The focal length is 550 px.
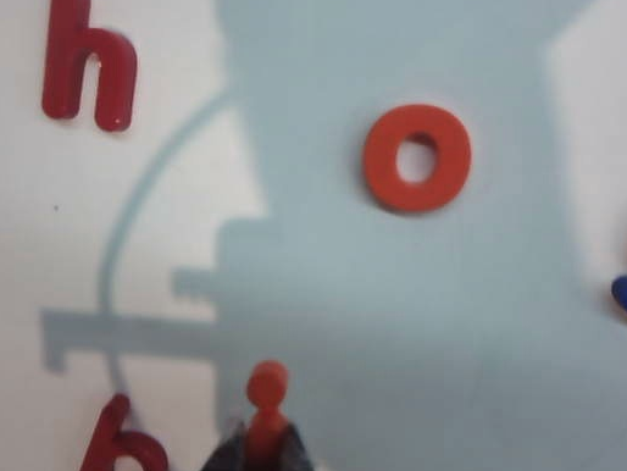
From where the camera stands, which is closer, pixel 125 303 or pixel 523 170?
pixel 523 170

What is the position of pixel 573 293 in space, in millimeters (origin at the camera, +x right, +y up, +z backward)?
(61, -13, -130)

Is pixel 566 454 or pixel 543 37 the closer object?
pixel 543 37

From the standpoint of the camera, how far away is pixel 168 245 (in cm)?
14.2

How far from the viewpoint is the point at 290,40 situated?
0.410 feet

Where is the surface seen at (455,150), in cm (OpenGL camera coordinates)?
(3.1, 1.9, -12.1)

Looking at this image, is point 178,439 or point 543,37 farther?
point 178,439

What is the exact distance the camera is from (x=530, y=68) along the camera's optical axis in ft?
0.39

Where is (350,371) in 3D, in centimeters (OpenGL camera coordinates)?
(1.0, -3.5, -14.3)

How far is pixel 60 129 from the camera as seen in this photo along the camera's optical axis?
0.455 ft

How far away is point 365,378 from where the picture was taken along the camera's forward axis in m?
0.14

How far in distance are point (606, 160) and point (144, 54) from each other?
0.11 m

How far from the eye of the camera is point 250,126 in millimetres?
131

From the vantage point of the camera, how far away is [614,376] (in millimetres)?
134

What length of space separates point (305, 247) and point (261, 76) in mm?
42

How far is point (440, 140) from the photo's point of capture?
0.12 m

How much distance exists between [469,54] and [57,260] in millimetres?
115

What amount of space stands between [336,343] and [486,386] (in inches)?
1.51

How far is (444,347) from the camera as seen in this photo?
138 millimetres

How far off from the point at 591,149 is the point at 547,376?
55mm

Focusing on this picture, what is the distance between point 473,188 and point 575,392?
5.6 centimetres
